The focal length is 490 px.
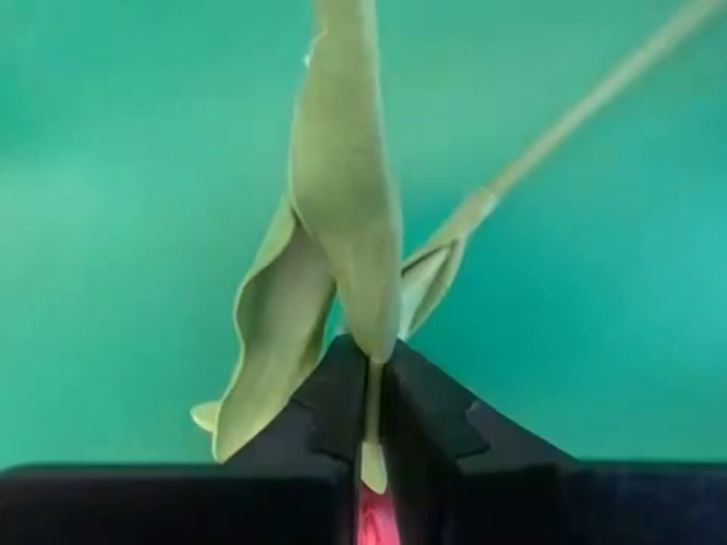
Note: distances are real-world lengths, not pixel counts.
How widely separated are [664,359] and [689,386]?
0.011 m

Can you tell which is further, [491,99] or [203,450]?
[203,450]

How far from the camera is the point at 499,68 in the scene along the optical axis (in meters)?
0.157

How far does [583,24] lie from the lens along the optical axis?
0.503ft

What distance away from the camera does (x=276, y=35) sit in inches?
6.46

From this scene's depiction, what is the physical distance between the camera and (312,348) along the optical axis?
0.131 m

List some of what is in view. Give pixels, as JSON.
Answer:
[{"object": "green stem", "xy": [371, 409]}]

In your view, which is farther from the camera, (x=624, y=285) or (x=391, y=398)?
(x=624, y=285)

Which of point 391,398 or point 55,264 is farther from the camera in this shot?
point 55,264

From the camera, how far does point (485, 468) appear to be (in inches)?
2.29

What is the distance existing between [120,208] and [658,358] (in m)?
0.189

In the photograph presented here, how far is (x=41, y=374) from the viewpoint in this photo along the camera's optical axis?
187 millimetres

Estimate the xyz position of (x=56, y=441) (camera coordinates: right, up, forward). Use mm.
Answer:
(-124, -68, 189)

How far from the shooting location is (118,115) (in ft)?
0.570

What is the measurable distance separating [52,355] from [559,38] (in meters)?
0.213

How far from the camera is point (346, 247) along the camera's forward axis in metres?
0.120

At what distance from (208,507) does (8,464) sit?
0.720 ft

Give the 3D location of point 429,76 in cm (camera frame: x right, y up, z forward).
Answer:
(2.1, 6.3, 16.0)
